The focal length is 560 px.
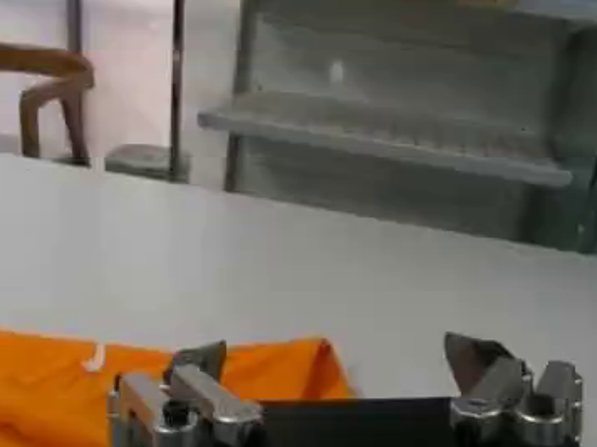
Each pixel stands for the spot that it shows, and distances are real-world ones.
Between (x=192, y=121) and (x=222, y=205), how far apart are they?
2.559 ft

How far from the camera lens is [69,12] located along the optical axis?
6.577 ft

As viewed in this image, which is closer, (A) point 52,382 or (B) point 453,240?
(A) point 52,382

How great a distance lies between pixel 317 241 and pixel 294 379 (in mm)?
245

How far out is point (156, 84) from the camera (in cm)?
201.8

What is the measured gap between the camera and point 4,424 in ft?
0.975

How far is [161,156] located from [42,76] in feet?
1.870

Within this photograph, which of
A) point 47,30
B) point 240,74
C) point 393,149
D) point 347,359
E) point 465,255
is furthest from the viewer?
point 47,30

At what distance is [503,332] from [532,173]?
0.923 m

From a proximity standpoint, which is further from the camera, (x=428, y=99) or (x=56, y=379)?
(x=428, y=99)

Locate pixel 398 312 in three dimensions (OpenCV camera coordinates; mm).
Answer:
(84, 74, 460)

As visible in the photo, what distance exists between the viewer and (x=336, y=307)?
45.8cm

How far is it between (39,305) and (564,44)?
1480 mm

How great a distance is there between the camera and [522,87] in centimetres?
153.0

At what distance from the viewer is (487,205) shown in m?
1.634

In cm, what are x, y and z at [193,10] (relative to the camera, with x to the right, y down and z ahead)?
(-23.3, -47.7, 126.6)

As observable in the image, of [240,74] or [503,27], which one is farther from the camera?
[240,74]

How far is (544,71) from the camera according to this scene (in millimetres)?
1504

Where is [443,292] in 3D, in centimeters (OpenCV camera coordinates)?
(13.3, 6.3, 50.1)

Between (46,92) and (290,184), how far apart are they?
28.95 inches

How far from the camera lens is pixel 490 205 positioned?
1631mm

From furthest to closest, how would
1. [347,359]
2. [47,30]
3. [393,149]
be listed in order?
1. [47,30]
2. [393,149]
3. [347,359]

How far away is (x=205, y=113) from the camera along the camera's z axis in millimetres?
1390
